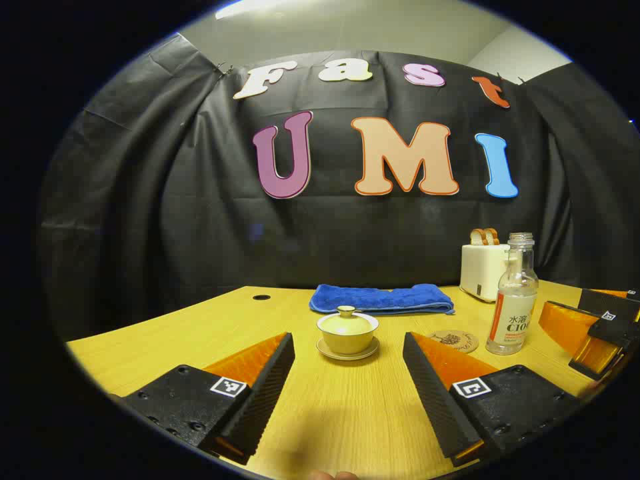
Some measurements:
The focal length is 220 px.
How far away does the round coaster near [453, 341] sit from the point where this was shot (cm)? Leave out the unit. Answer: 24.6
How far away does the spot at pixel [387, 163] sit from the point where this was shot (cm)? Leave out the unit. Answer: 58.4
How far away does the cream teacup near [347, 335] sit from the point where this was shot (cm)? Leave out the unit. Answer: 23.7
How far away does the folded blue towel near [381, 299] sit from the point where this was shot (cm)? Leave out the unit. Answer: 42.9
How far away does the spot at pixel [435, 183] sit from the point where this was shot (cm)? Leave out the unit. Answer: 56.7
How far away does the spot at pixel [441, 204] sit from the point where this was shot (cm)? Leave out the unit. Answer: 57.3
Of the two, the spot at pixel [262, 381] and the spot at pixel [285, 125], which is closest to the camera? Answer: spot at pixel [262, 381]
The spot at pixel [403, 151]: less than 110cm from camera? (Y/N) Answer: Y
